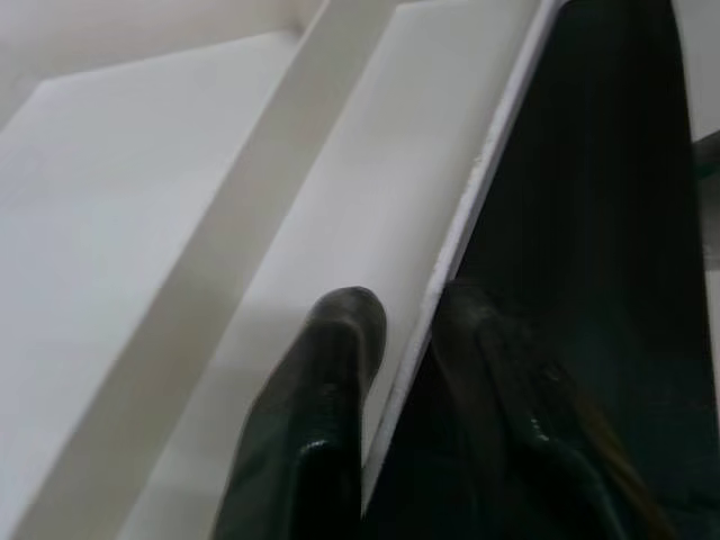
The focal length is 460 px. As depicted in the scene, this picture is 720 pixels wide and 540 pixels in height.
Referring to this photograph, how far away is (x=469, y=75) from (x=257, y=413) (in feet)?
0.466

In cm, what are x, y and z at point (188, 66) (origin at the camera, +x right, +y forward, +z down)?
(-9.0, 23.6, -10.6)

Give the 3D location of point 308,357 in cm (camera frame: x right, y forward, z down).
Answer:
(-0.8, 7.0, 1.3)

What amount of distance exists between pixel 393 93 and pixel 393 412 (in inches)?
5.19

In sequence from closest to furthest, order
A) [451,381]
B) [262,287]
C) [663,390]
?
[451,381] < [663,390] < [262,287]

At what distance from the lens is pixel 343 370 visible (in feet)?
0.220

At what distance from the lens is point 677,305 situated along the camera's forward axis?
117 mm

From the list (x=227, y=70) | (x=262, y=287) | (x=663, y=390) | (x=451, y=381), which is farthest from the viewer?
(x=227, y=70)

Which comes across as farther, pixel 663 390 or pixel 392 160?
pixel 392 160

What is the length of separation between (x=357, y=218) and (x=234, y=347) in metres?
0.057

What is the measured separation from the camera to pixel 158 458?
4.94 inches

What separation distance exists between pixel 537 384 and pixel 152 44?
26.3cm

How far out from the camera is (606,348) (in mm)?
115

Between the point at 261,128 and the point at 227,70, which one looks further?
the point at 227,70

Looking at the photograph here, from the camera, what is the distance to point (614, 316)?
118 mm

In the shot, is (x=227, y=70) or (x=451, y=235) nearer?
(x=451, y=235)

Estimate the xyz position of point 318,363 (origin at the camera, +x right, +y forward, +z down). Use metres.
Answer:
(-0.006, 0.068, 0.014)

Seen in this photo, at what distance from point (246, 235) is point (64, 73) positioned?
211 mm

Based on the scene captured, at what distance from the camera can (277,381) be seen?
68 mm

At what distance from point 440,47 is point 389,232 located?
82mm

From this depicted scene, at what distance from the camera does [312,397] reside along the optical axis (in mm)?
63

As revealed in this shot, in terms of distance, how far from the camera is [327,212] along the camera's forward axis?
159 mm

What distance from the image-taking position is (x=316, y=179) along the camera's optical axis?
0.169 meters
